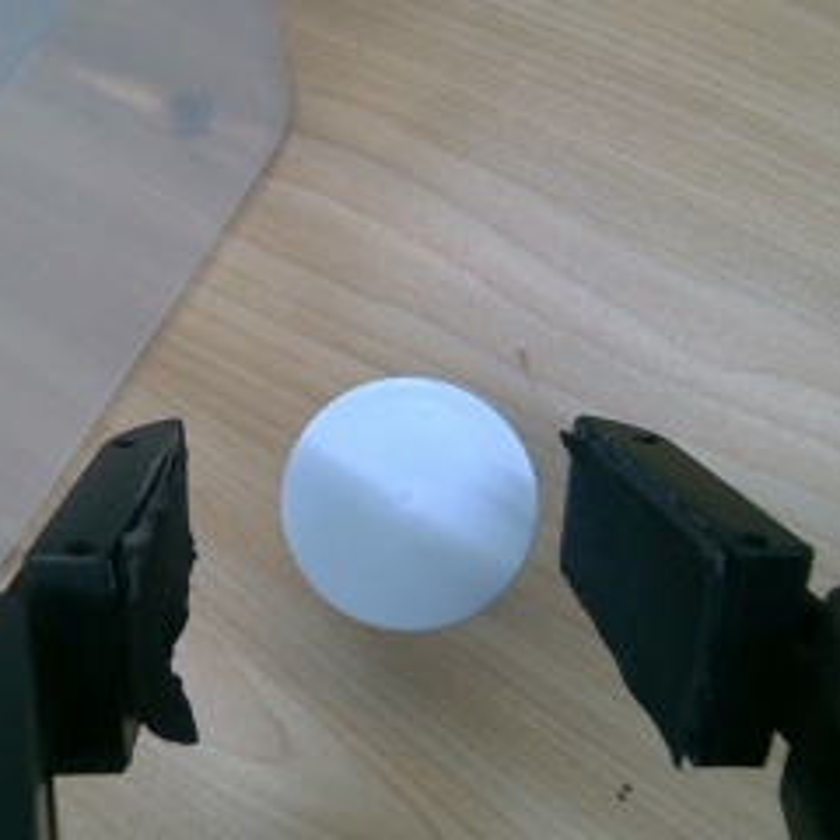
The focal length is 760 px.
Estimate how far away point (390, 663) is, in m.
0.16
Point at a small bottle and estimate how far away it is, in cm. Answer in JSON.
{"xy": [411, 505], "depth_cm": 11.9}
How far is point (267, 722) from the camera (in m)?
0.17
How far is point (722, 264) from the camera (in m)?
0.17
